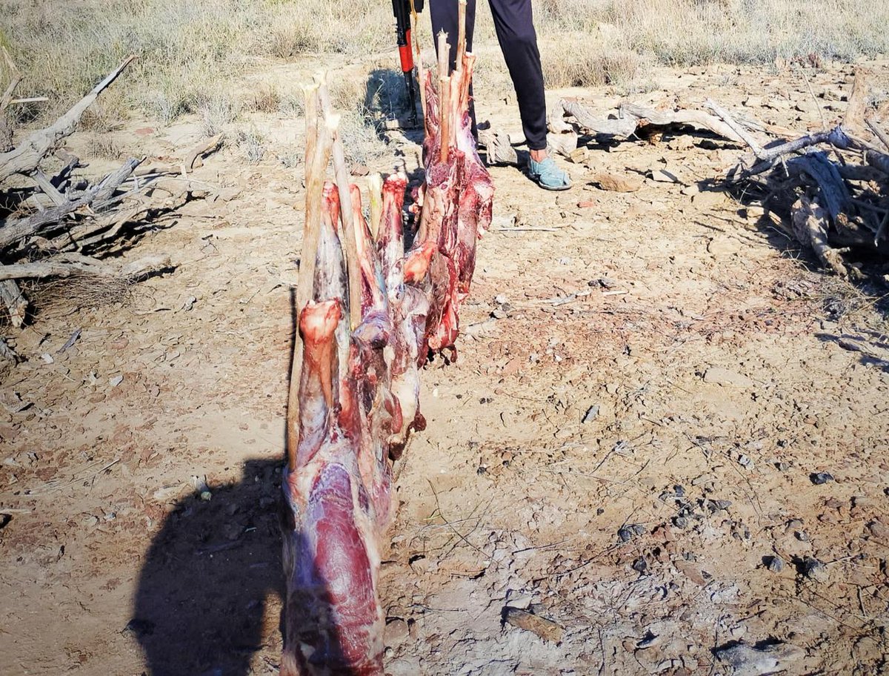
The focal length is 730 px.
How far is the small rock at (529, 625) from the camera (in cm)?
196.1
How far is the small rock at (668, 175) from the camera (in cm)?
505.5
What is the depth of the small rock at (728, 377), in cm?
295.3
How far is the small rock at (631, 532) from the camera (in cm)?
224.8
